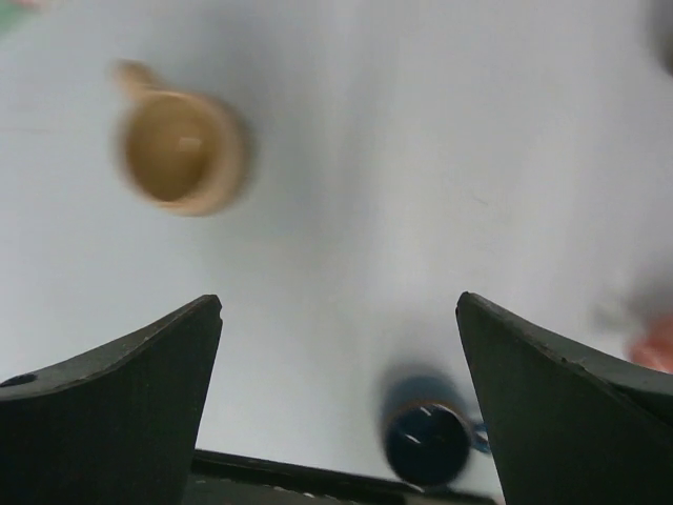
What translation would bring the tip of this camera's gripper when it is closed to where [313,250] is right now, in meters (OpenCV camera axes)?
(-0.024, -0.021, 0.236)

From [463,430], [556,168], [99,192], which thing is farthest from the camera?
[99,192]

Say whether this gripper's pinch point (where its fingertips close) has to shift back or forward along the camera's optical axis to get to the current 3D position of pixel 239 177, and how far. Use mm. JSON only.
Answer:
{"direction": "forward", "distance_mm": 184}

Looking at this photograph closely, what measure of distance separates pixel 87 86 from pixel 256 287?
252 mm

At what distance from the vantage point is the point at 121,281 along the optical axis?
0.410 meters

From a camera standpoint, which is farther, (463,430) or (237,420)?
(237,420)

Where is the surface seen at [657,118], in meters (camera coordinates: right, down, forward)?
(0.267, -0.115, 0.343)

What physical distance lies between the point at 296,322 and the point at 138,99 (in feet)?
0.752

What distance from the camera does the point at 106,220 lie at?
0.403 metres

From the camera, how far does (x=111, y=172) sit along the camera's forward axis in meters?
0.397

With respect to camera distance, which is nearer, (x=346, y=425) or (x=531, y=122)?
(x=531, y=122)

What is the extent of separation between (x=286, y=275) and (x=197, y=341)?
0.872ft

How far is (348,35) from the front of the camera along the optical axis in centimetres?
36.0

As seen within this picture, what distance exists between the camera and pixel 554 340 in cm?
9.7

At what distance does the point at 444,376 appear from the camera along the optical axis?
38.8 cm

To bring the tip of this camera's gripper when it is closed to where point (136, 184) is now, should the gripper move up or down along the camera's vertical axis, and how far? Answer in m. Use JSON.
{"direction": "up", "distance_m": 0.071}

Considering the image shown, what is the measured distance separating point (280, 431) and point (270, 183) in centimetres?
24.7

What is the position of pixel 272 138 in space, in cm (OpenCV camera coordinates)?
(-6.3, -10.7, 37.7)

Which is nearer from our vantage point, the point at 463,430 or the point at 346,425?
the point at 463,430

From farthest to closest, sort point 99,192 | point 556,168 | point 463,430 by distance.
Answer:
1. point 99,192
2. point 556,168
3. point 463,430

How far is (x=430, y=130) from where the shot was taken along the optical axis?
0.362 meters

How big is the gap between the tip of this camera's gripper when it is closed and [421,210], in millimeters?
240

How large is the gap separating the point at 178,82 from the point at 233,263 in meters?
0.177

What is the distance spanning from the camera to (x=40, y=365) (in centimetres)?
43.2

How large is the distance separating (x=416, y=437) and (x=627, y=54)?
0.369 m

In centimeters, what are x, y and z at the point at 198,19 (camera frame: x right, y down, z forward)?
(-13.1, -21.6, 37.3)

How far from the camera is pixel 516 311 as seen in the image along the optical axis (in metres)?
0.373
